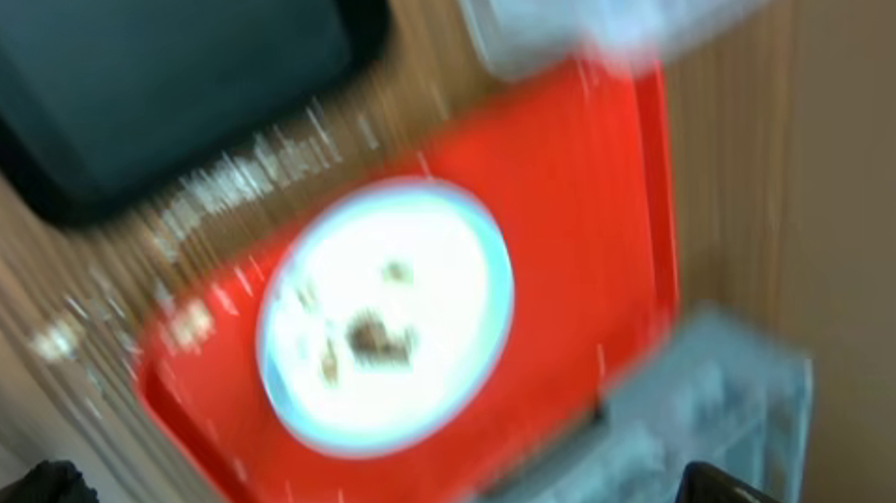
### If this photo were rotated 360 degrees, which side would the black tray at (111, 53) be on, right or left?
left

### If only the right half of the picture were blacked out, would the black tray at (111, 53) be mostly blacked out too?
no

